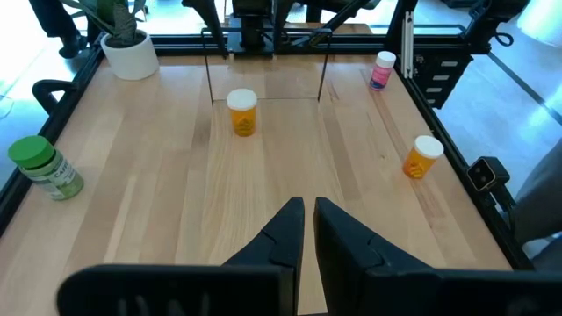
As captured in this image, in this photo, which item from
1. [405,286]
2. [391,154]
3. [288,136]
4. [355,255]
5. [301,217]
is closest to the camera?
[405,286]

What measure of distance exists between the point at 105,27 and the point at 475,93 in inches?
91.52

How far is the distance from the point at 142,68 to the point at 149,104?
0.10m

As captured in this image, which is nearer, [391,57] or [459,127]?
[391,57]

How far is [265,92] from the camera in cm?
63.3

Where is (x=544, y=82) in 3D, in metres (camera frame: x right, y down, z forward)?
(2.050, -0.611, 2.211)

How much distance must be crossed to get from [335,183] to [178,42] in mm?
571

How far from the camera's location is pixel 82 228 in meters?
0.41

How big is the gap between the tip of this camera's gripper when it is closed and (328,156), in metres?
0.36

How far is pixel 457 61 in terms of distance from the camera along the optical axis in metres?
0.77

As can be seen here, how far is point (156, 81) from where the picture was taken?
0.64 metres

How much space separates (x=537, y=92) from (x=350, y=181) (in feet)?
8.15

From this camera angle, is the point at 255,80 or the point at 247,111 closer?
the point at 247,111

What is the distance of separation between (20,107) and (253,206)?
1.95m

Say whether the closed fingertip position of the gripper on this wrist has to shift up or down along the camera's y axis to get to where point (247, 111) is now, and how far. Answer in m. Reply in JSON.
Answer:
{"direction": "up", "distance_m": 0.095}

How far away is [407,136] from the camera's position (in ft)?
1.86

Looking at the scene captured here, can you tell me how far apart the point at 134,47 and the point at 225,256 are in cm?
49.5

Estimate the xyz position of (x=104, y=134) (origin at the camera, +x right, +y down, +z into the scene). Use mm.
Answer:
(-335, -48, 525)

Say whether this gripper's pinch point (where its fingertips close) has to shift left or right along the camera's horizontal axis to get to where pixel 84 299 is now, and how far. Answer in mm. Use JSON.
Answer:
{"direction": "left", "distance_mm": 35}

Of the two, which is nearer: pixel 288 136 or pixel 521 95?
pixel 288 136

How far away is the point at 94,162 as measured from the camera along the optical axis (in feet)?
1.58

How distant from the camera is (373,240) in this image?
7.0 cm

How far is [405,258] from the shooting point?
6.1cm

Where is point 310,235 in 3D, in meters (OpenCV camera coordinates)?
(0.035, 0.098, 0.372)

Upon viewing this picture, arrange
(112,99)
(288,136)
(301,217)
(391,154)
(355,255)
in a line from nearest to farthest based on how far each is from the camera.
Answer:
(355,255) < (301,217) < (288,136) < (391,154) < (112,99)

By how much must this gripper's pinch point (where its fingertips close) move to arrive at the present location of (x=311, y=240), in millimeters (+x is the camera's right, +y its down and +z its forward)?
(25, 85, 258)

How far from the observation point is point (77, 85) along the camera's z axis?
1.932ft
